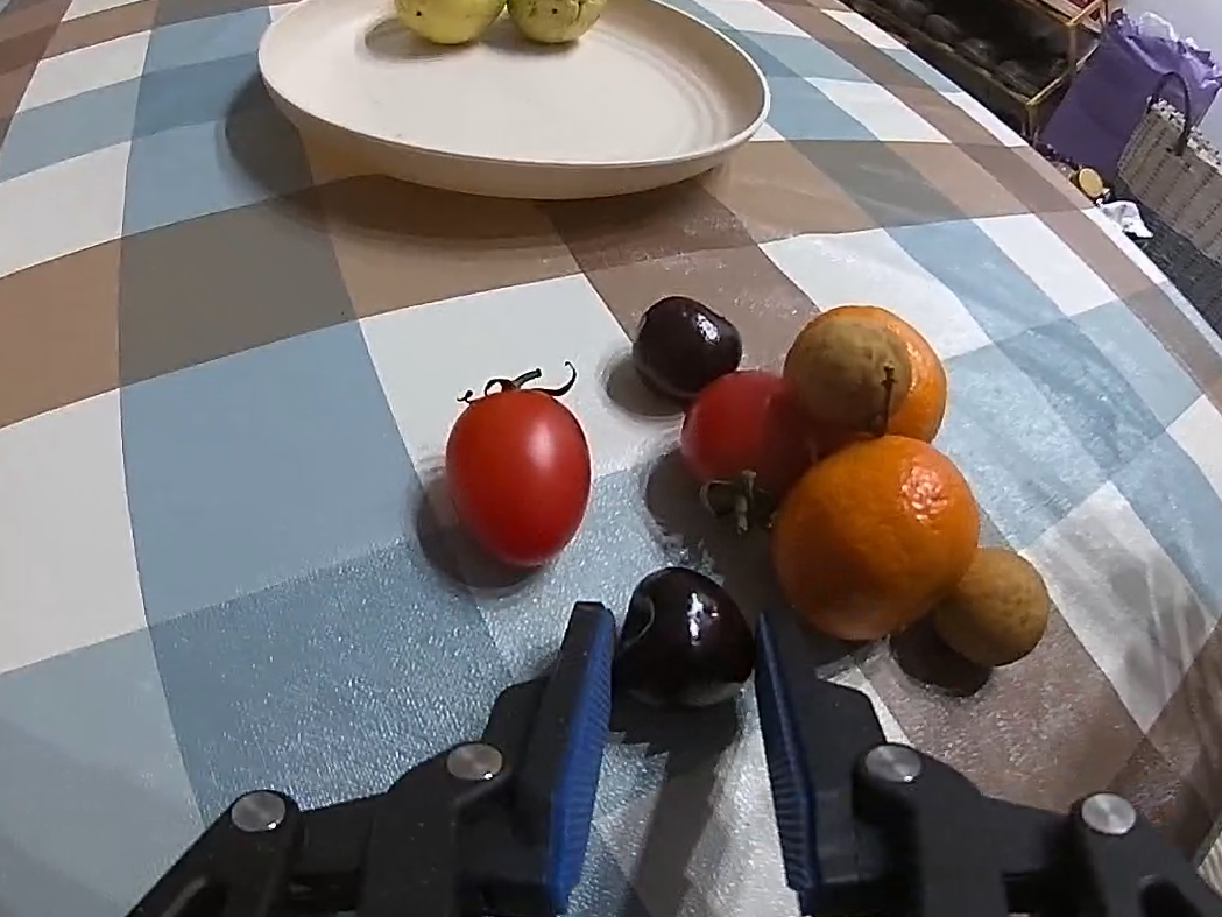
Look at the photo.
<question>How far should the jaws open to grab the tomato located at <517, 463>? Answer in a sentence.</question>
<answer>The breadth of the tomato located at <517, 463> is about 0.031 metres.</answer>
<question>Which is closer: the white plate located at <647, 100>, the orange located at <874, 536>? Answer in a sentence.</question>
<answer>Depth-wise, of the white plate located at <647, 100> and the orange located at <874, 536>, the nearer is the orange.</answer>
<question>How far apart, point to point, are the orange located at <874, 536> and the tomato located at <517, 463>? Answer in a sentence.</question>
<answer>The distance from the orange located at <874, 536> to the tomato located at <517, 463> is 0.075 metres.</answer>
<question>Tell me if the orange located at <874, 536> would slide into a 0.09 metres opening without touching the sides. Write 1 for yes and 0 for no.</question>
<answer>1</answer>
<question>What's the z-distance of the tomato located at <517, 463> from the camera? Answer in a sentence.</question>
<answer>The camera sees the tomato located at <517, 463> at a depth of 0.145 metres.</answer>
